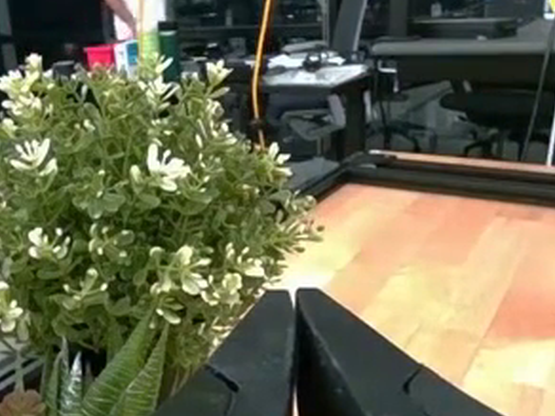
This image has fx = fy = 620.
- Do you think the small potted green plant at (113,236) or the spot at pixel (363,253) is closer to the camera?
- The small potted green plant at (113,236).
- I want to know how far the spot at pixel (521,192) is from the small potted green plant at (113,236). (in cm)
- 60.3 cm.
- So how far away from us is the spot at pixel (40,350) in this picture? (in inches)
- 9.7 in.
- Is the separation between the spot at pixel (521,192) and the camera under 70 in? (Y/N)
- Y.
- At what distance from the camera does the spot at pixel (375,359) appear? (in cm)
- 7.7 cm.
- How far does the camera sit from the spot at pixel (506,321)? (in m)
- 0.486 m.
